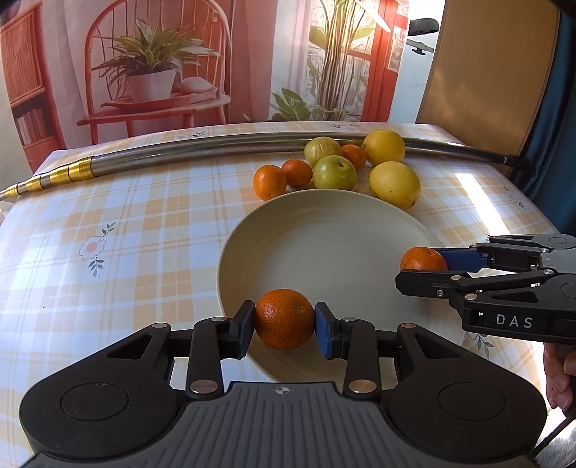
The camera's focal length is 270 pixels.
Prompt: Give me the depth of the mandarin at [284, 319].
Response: 0.132 meters.

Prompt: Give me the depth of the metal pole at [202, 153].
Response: 0.324 meters.

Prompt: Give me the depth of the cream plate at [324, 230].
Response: 0.247 meters.

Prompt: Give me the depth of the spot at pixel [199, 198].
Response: 0.278 meters.

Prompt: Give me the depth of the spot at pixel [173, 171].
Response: 0.312 meters.

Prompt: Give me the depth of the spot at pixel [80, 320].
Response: 0.166 meters.

